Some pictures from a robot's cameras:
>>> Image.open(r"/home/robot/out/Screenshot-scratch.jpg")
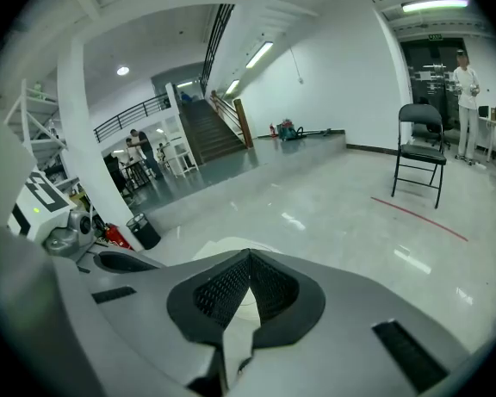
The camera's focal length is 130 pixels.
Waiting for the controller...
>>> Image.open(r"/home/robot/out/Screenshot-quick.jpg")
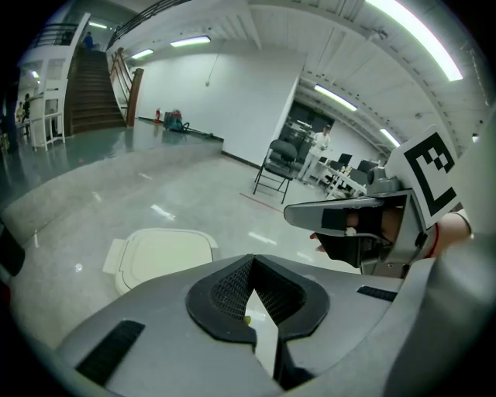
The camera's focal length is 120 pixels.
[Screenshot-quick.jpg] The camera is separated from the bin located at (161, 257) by 0.8 feet.
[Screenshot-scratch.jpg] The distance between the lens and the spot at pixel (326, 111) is 6.8 feet.
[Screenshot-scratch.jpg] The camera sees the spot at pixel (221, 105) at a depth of 12.5 feet.
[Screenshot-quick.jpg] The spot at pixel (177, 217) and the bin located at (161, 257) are 2.1 feet apart.
